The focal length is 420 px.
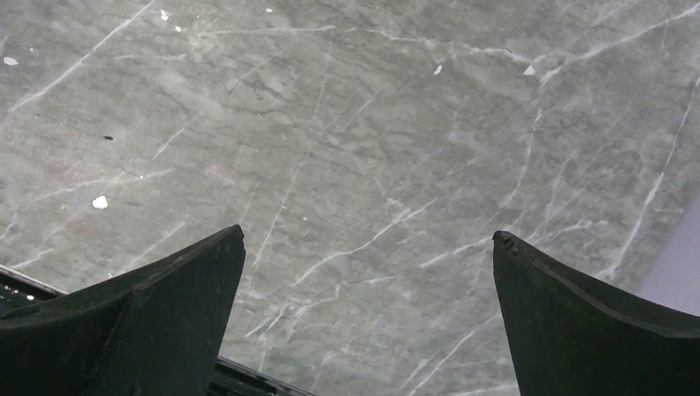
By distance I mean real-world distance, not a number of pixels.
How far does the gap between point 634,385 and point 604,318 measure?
12 mm

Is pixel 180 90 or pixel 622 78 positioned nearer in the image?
pixel 180 90

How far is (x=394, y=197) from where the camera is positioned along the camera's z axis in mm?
333

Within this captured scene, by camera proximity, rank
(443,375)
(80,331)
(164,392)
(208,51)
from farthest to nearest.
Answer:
1. (443,375)
2. (208,51)
3. (164,392)
4. (80,331)

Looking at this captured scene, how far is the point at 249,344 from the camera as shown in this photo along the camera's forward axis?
347 mm

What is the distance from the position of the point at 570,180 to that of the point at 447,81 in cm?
13.6

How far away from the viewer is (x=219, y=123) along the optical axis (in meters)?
0.311

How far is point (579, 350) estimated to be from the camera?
0.080 m

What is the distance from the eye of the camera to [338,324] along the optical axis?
35.0cm

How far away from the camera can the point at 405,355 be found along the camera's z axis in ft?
1.185

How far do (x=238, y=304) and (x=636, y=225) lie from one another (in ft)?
1.133

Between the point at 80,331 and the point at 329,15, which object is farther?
the point at 329,15

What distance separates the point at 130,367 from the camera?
87 millimetres

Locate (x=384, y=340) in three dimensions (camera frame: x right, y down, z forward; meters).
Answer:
(0.029, 0.120, 0.357)

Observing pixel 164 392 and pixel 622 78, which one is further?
pixel 622 78

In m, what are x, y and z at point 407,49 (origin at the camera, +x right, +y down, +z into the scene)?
(0.043, -0.111, 0.311)

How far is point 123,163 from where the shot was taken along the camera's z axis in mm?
311

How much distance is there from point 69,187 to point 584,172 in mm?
396

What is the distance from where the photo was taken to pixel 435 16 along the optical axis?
1.009 ft

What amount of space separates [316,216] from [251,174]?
0.191 feet

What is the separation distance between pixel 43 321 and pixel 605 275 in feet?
1.333

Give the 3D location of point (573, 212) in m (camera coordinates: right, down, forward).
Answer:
(0.191, 0.012, 0.348)

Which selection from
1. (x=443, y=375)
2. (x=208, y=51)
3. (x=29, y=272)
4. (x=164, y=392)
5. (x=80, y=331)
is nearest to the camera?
(x=80, y=331)
